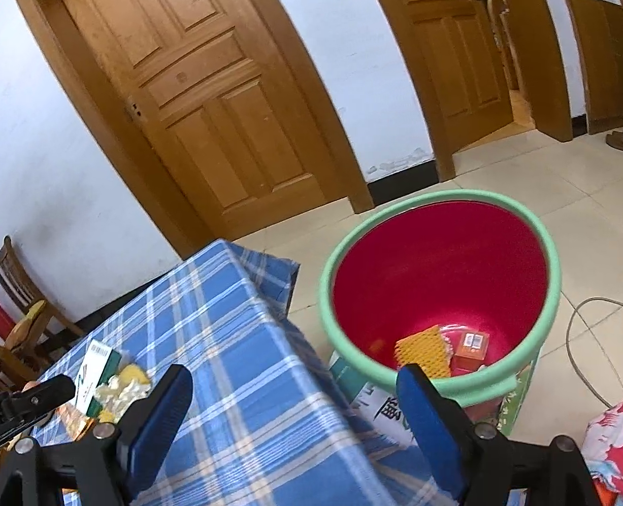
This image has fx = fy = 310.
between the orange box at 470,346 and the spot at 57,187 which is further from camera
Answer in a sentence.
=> From the camera's viewpoint, the farther of the orange box at 470,346 and the spot at 57,187 is the spot at 57,187.
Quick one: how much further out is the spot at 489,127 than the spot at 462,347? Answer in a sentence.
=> The range offset of the spot at 489,127 beyond the spot at 462,347 is 1165 mm.
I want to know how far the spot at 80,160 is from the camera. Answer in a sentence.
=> The spot at 80,160 lies at roughly 1129 mm from the camera.
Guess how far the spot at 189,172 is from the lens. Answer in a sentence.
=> The range from the camera to the spot at 189,172 is 1495 mm.
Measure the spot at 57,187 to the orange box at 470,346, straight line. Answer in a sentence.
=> Taking depth into account, the spot at 57,187 and the orange box at 470,346 are 1764 mm apart.
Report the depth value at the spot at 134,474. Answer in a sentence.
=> The camera depth at the spot at 134,474 is 53 mm.
